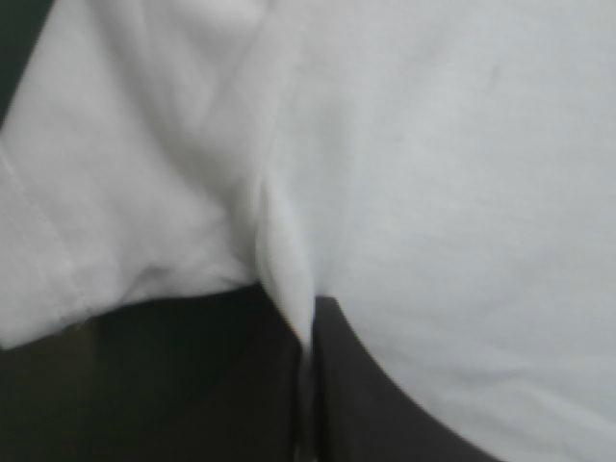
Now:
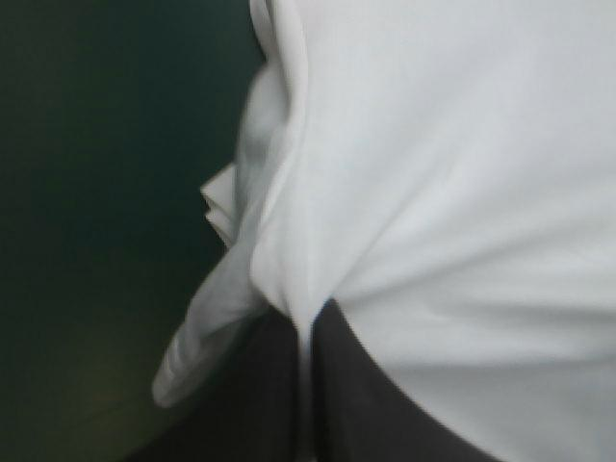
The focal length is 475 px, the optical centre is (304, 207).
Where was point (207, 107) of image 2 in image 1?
out of view
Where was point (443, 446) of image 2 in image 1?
on the gripper
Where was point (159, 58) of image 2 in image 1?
out of view
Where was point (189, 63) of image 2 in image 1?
out of view
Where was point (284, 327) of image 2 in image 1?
on the gripper
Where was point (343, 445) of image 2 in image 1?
on the gripper
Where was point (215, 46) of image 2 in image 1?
out of view
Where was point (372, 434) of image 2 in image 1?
on the gripper
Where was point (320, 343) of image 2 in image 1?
on the gripper
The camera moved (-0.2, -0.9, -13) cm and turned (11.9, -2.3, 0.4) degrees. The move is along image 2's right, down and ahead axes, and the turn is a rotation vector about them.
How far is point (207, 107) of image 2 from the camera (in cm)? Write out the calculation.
In image 1: out of view, so can't triangulate
Depth by eye ≈ 24.8 cm
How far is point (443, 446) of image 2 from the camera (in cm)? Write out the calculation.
In image 1: it moves with the camera, so can't triangulate
Depth by eye ≈ 6.1 cm
